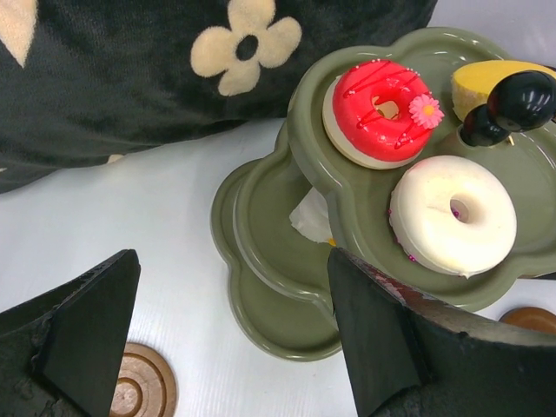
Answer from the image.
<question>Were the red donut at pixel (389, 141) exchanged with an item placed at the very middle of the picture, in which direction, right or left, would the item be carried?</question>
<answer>right</answer>
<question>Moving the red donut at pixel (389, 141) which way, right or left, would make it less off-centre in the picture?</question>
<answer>left</answer>
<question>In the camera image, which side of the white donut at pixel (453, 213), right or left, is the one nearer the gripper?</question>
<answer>left</answer>
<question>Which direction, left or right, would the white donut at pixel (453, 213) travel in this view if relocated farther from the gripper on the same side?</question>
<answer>right</answer>
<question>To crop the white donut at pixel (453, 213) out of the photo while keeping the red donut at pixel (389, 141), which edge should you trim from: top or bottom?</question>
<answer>bottom</answer>
